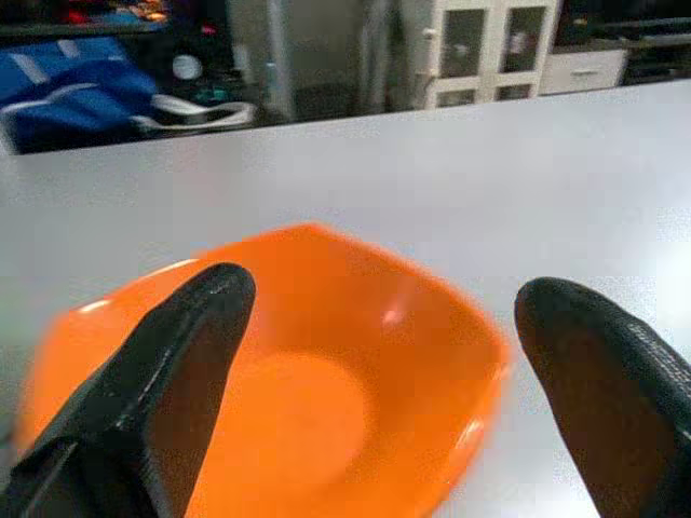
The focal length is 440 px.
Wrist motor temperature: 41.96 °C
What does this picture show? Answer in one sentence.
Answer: It shows a gripper's two dark fingers at an orange dish on a pale table, with a cluttered room behind.
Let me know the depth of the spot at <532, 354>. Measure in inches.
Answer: 3.9
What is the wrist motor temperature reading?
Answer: 41.96 °C
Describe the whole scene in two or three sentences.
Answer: A shiny orange dish sits on a smooth, pale tabletop, with the two dark fingers of a gripper reaching in from the bottom of the view. Behind the table, the background is blurry and cluttered, with something blue on the left and a white cabinet with glass-like panels toward the right.
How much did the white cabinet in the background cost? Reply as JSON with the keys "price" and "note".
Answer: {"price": null, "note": "The photo can't show what the cabinet cost."}
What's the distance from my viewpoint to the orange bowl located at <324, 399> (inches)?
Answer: 8.9
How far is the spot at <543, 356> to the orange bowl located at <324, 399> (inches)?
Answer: 6.0
